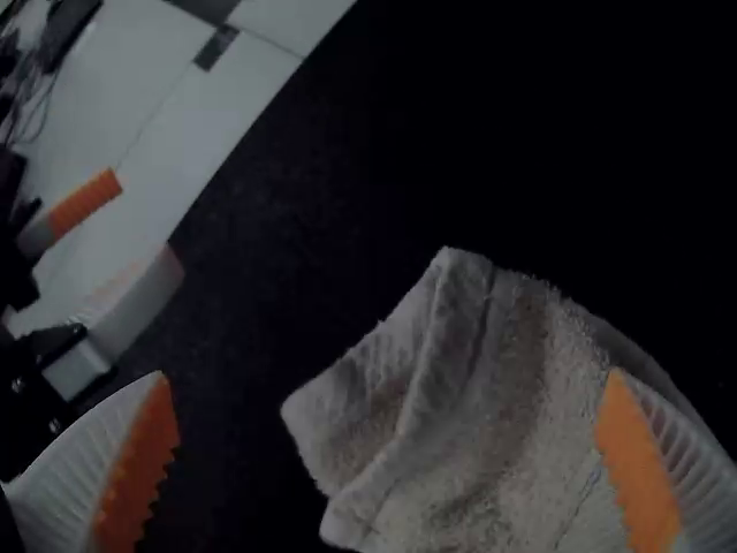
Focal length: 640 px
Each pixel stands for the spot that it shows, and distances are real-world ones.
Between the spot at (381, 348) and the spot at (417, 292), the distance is 2.0cm.
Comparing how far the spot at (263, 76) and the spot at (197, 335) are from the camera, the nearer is the spot at (197, 335).
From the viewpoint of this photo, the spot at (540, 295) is 15.7cm away.
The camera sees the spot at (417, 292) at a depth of 17.8cm.
